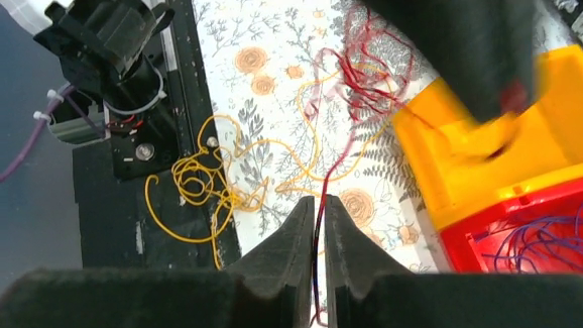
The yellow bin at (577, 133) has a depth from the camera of 38 centimetres.
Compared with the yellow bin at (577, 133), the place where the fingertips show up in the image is lower.
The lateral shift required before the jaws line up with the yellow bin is 24 centimetres to the right.
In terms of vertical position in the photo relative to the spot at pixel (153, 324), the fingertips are further up.
